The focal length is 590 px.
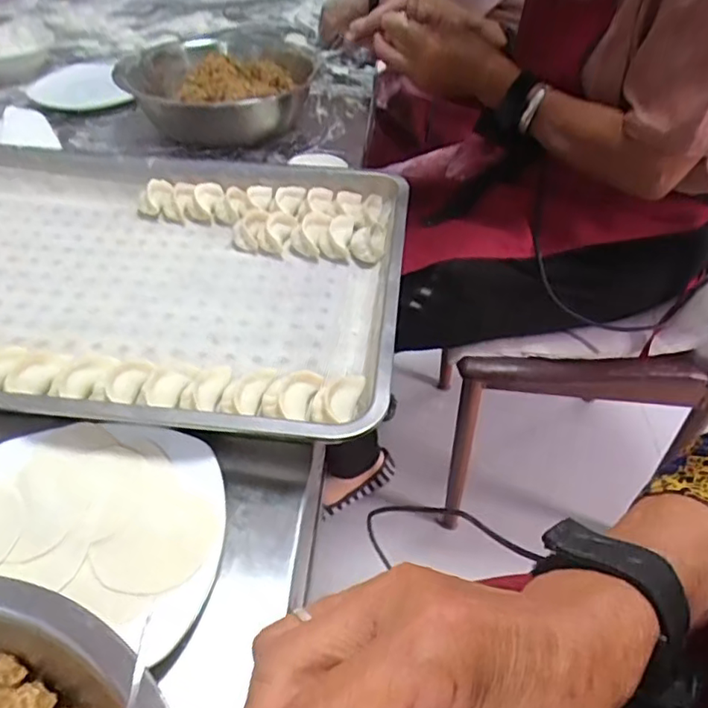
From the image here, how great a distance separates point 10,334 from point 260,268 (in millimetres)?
237

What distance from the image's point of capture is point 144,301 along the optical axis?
0.566m

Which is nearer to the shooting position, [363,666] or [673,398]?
[363,666]

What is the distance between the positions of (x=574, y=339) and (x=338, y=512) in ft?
1.737

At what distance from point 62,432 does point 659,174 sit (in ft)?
2.153

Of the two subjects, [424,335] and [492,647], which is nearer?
[492,647]

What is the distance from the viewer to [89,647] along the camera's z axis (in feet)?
0.847

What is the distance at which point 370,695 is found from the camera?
16.1cm

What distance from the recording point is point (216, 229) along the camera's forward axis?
0.665m

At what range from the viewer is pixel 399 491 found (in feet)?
3.749

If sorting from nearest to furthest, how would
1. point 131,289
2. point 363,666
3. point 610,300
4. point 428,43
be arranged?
point 363,666 → point 131,289 → point 428,43 → point 610,300

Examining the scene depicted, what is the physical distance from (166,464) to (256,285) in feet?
0.767

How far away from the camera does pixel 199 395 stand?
45.4cm

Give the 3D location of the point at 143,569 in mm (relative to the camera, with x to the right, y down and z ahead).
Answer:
(-127, 129, 355)

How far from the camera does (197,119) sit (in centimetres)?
76.5

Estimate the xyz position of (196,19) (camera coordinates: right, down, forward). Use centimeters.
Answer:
(-36.9, -78.5, 138.5)

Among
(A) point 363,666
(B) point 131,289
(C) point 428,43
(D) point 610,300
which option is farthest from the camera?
(D) point 610,300

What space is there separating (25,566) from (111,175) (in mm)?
496

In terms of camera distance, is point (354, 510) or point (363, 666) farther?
point (354, 510)

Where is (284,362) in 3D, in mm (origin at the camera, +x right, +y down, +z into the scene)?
(-60, 7, 506)

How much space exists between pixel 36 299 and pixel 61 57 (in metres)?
0.754

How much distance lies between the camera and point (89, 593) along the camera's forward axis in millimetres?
340

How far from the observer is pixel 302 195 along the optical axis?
681 mm
